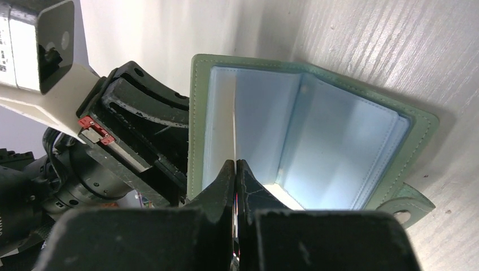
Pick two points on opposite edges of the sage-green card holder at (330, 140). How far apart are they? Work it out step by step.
Real span: about 13.1 cm
Opposite edges: (189, 124), (419, 153)
Span in pixels = sqrt((419 - 189)^2 + (153 - 124)^2) = 232 px
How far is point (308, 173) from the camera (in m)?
0.180
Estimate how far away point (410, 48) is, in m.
0.122
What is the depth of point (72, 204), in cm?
17.4
